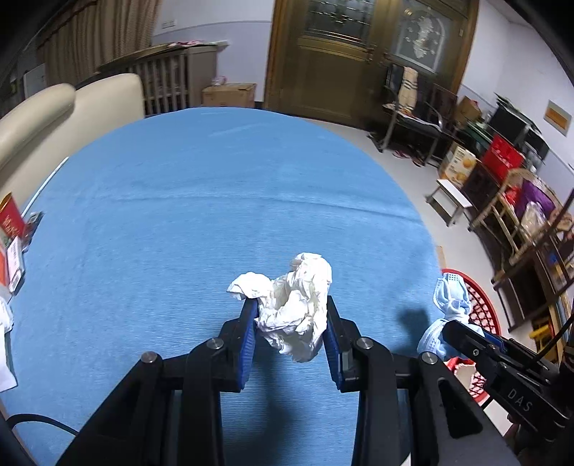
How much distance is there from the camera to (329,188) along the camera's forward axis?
1.021 feet

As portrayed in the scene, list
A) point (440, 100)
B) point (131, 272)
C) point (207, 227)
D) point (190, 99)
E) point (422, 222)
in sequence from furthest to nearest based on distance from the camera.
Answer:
point (440, 100) > point (190, 99) > point (422, 222) > point (207, 227) > point (131, 272)

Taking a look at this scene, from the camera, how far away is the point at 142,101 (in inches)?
24.49

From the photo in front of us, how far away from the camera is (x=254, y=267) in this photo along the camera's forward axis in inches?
8.42

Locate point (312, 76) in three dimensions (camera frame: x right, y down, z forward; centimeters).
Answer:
(28.3, -183.0, 185.1)

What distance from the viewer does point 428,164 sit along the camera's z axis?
1.986 meters

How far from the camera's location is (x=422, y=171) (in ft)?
5.949

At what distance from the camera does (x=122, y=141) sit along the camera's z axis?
1.247 ft

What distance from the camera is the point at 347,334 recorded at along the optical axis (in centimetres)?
8.2

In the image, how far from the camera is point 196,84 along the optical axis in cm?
147.4

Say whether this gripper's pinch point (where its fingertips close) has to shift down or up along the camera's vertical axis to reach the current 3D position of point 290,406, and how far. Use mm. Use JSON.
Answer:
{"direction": "down", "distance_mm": 89}

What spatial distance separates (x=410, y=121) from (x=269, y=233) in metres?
2.030

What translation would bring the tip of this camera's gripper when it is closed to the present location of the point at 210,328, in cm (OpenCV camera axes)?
(-6.4, 3.5, 4.0)

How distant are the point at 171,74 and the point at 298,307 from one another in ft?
7.011

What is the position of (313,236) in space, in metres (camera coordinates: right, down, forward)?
(0.030, -0.011, 0.248)

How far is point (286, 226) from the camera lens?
0.254 meters

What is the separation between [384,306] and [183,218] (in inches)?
9.68

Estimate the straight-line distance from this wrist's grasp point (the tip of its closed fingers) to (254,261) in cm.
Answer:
9.6

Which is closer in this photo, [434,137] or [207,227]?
[207,227]

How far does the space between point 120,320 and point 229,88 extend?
2179 millimetres

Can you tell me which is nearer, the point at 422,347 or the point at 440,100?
the point at 422,347

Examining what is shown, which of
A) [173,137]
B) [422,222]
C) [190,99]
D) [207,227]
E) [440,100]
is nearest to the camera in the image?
[207,227]

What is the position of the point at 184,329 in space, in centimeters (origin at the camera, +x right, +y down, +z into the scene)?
(-8.7, 7.2, 16.5)

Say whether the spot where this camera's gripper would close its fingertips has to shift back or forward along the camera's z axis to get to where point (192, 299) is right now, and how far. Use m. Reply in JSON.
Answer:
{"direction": "forward", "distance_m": 0.054}

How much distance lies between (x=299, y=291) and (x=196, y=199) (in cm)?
22.3

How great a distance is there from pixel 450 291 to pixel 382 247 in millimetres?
111

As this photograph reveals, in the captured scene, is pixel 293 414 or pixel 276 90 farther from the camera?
pixel 276 90
